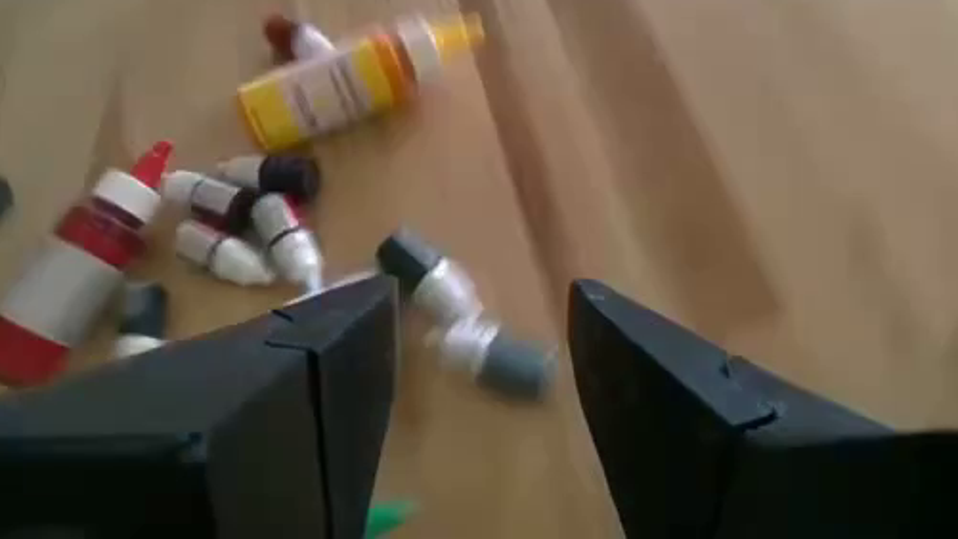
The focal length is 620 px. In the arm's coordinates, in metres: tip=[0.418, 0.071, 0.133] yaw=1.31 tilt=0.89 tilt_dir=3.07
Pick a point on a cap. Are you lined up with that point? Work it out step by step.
Cap: pixel (406, 255)
Spot straight below the gripper: (549, 428)
Error right in the picture ~ -0.051 m
Error up in the picture ~ 0.065 m
Picture right, in the arm's axes = (cos(yaw), sin(yaw)) = (cos(1.31), sin(1.31)) = (0.258, 0.966)
Picture up, in the arm's axes = (-sin(yaw), cos(yaw)) = (-0.966, 0.258)
Move = error right * picture right + error up * picture up = -0.051 * (0.258, 0.966) + 0.065 * (-0.966, 0.258) = (-0.076, -0.032) m
New position = tip + move = (0.418, 0.071) + (-0.076, -0.032) = (0.342, 0.039) m
Distance to move = sqrt((-0.076)**2 + (-0.032)**2) = 0.082 m
Lined up (within 0.02 m)? 0.082 >= 0.02, so no
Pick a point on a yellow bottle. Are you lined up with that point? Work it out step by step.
Yellow bottle: pixel (329, 90)
Spot straight below the gripper: (549, 428)
Error right in the picture ~ -0.082 m
Error up in the picture ~ 0.142 m
Picture right, in the arm's axes = (cos(yaw), sin(yaw)) = (cos(1.31), sin(1.31)) = (0.258, 0.966)
Picture up, in the arm's axes = (-sin(yaw), cos(yaw)) = (-0.966, 0.258)
Move = error right * picture right + error up * picture up = -0.082 * (0.258, 0.966) + 0.142 * (-0.966, 0.258) = (-0.158, -0.043) m
New position = tip + move = (0.418, 0.071) + (-0.158, -0.043) = (0.260, 0.028) m
Distance to move = sqrt((-0.158)**2 + (-0.043)**2) = 0.164 m
Lined up (within 0.02 m)? 0.164 >= 0.02, so no
